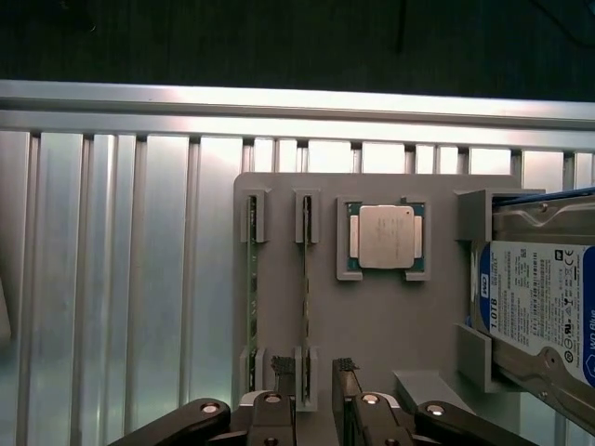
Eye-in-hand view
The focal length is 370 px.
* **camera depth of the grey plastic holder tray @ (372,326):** 10.2in
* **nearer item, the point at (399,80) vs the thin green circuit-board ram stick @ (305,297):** the thin green circuit-board ram stick @ (305,297)
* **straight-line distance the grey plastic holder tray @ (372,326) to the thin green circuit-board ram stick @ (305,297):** 2.2in
